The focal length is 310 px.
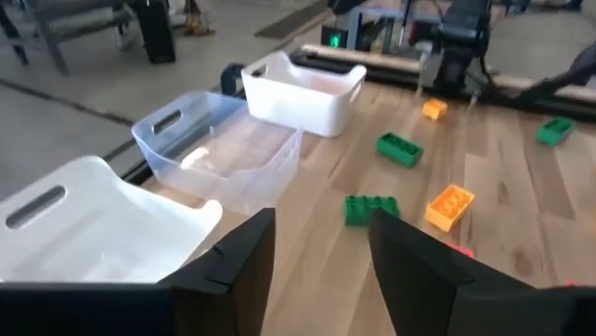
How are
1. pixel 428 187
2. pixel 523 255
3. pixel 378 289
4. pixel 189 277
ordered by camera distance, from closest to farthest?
pixel 189 277 < pixel 378 289 < pixel 523 255 < pixel 428 187

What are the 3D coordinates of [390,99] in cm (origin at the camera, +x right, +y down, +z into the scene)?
(18.9, -13.9, 63.4)

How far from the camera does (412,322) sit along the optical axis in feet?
0.248

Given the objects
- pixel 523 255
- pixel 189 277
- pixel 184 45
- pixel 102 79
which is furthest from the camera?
pixel 184 45

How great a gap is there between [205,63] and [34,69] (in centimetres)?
156.2

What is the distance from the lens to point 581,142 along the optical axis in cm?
51.5

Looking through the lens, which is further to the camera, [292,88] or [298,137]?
[292,88]

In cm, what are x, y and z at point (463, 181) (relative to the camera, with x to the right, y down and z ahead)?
(23.5, 1.9, 43.7)

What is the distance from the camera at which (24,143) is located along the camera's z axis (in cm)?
197.6

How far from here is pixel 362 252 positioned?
0.344 m

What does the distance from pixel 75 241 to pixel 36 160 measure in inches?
79.10

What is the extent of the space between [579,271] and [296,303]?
0.303 meters

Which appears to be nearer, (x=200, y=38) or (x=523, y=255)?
(x=523, y=255)

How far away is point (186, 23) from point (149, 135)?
3984 millimetres

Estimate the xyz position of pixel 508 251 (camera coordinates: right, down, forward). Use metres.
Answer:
(0.236, 0.094, 0.345)

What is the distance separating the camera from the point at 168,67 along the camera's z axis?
299.6cm

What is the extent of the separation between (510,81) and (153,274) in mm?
717

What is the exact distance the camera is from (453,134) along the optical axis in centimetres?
53.5

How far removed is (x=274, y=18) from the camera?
4.239 metres

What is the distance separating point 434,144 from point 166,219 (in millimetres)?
416

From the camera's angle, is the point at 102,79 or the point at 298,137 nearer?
the point at 298,137

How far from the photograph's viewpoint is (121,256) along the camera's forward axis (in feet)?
1.096

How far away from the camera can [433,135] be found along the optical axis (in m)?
0.532
